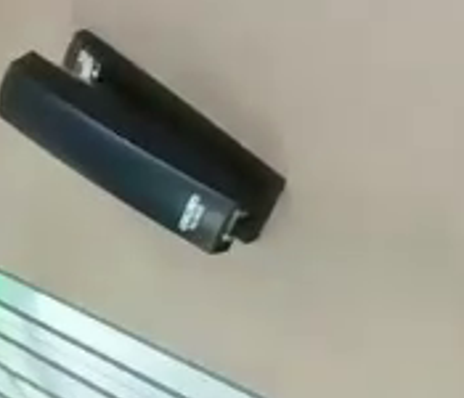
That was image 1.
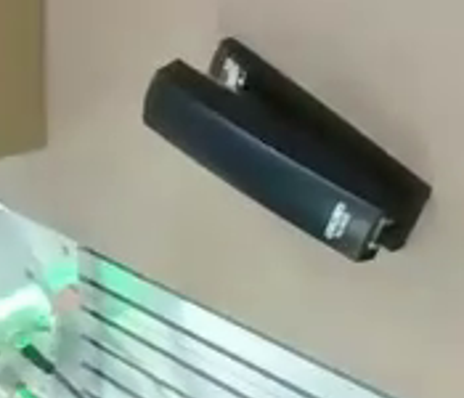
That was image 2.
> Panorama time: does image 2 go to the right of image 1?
No.
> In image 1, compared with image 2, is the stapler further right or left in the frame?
Left.
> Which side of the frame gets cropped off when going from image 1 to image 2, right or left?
Right.
